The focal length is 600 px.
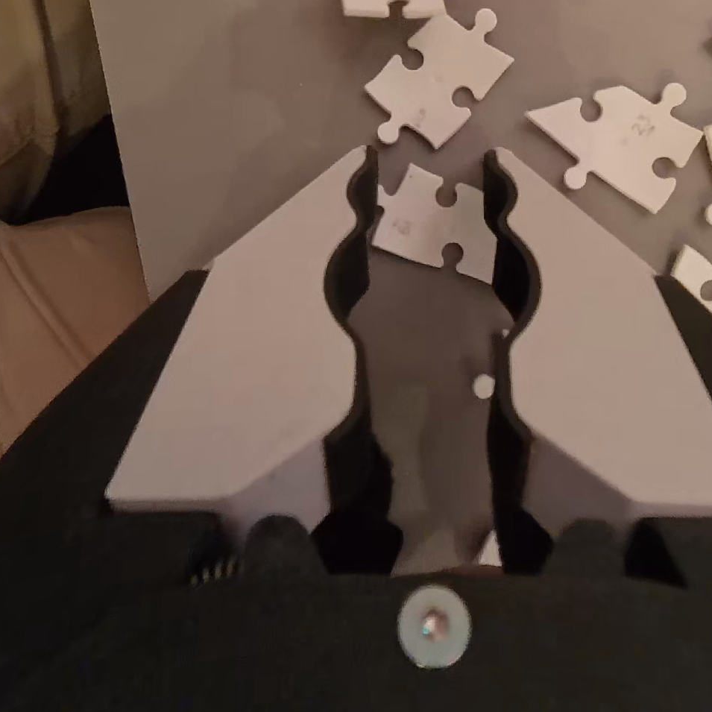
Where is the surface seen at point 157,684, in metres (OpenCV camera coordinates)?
(-0.014, 0.023, 0.056)

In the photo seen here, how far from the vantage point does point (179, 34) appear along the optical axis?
5.98 inches

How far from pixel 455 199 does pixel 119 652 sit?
12.0cm

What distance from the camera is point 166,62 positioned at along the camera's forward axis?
0.507 ft

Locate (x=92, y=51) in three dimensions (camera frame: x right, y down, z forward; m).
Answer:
(-0.120, -0.142, 0.266)

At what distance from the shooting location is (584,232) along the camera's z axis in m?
0.10

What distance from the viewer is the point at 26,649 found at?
6.3 cm

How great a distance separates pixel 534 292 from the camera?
8.9 cm

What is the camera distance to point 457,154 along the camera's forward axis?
5.71 inches

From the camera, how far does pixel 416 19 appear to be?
13.8cm

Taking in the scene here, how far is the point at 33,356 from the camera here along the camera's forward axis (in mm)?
241

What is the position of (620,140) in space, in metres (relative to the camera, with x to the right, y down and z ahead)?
(0.066, -0.054, 0.134)

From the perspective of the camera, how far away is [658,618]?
54 millimetres
